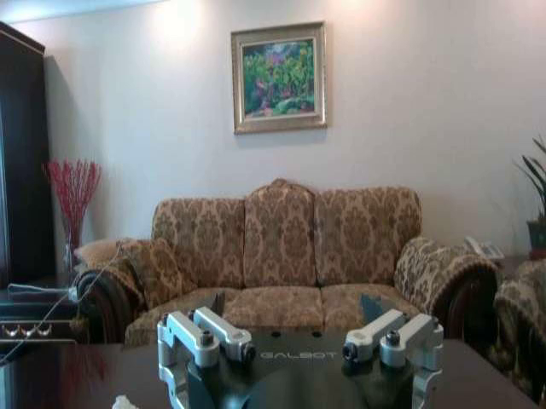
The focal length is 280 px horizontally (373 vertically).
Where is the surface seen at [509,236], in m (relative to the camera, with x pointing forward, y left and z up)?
(2.118, -1.810, -0.167)

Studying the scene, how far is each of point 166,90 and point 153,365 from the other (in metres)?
1.976

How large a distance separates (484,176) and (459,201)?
9.16 inches

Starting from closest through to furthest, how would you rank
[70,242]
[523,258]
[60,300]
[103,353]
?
[103,353] → [60,300] → [523,258] → [70,242]

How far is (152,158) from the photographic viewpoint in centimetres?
244.1

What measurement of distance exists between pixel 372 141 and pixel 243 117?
3.516 ft

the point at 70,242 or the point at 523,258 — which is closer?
the point at 523,258

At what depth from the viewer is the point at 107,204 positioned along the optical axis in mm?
2503

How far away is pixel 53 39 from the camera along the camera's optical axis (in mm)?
2523

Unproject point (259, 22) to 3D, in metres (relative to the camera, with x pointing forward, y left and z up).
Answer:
(2.310, 0.137, 1.168)

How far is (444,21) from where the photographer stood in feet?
7.033

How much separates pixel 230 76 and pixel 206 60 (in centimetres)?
23.9

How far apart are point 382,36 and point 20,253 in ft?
10.647

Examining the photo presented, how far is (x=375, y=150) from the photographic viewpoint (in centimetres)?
222.6

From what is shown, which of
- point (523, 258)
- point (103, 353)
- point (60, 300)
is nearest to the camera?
point (103, 353)

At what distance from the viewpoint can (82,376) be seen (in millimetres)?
871

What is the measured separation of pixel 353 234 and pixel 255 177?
35.17 inches

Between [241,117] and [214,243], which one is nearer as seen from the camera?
[214,243]

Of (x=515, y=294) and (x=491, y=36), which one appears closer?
(x=515, y=294)

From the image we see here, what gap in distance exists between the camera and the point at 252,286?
1968 millimetres

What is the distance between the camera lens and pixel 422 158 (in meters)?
2.185

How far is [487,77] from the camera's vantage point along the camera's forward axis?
2.120 metres

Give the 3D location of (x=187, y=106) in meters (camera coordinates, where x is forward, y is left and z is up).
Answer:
(2.394, 0.773, 0.660)
